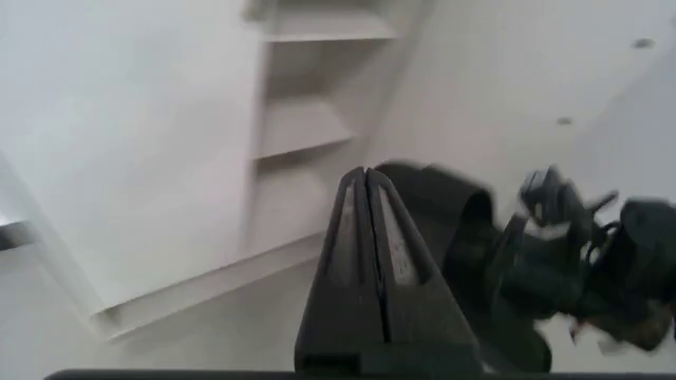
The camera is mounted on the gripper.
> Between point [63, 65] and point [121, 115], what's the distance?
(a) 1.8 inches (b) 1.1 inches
a
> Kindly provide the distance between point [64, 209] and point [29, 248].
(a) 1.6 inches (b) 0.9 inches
a
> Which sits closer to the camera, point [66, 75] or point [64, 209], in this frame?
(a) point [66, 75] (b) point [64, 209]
a
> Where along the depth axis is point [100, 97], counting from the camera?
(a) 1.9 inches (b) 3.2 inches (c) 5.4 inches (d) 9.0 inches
d
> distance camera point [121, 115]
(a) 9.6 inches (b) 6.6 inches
a
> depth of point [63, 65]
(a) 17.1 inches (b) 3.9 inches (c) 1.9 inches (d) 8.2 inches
d
